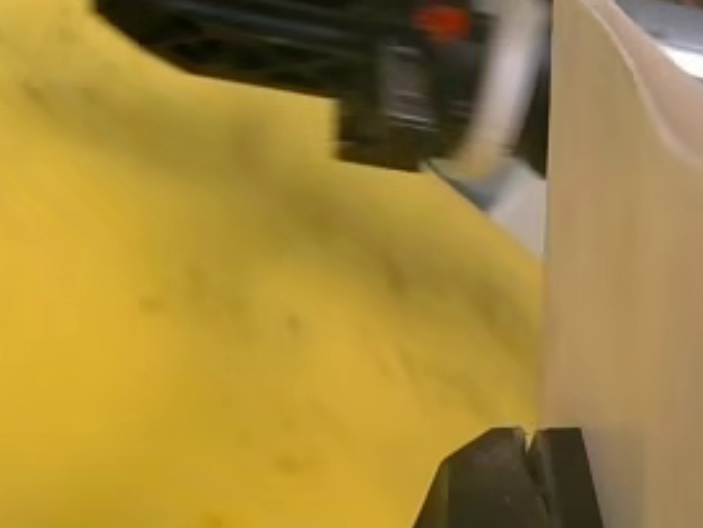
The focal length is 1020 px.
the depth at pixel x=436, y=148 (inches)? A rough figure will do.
11 inches
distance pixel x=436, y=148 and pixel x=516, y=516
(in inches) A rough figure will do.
8 inches
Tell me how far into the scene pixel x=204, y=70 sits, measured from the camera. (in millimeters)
296 millimeters
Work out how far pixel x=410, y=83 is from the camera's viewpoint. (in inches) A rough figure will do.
11 inches
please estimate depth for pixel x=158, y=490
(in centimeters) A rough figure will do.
22 centimeters
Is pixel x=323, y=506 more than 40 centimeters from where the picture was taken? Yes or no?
No
